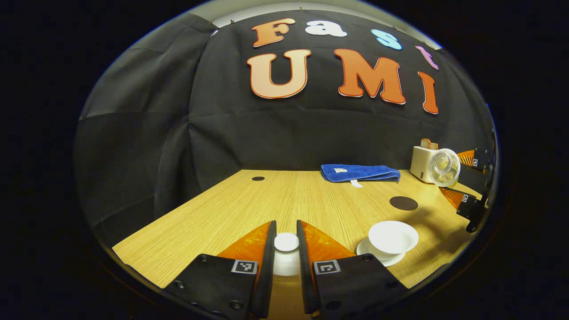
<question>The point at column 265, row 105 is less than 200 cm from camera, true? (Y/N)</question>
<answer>Y</answer>
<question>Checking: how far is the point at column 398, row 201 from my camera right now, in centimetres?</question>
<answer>About 32.2 cm from the camera.</answer>
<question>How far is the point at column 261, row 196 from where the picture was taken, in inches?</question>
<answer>Close to 17.2 in.</answer>
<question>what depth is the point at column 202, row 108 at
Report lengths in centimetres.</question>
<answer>Depth: 58.9 cm.</answer>
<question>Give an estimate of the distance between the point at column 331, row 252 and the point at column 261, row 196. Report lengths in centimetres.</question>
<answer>Around 37.5 cm.</answer>
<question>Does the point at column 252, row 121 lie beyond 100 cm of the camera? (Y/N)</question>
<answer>N</answer>
